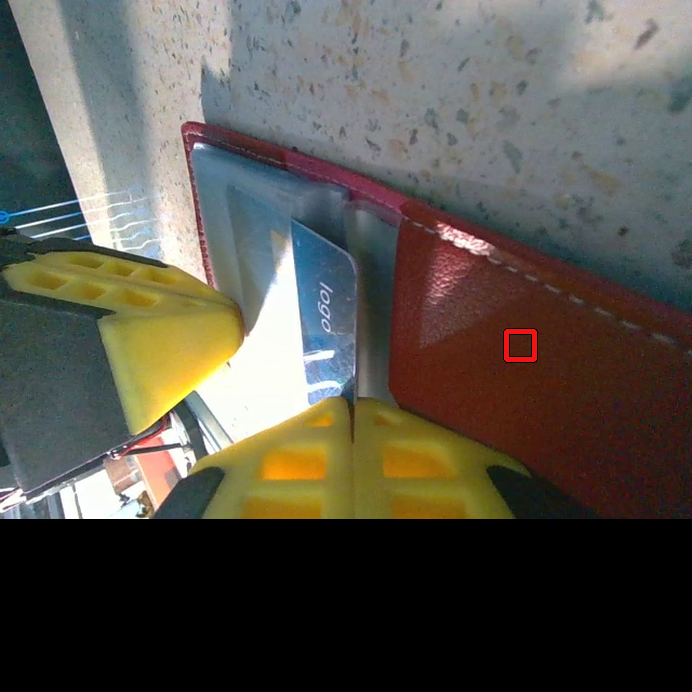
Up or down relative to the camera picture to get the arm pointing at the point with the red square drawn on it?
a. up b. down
a
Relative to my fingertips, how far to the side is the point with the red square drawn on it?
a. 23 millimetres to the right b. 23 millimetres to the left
a
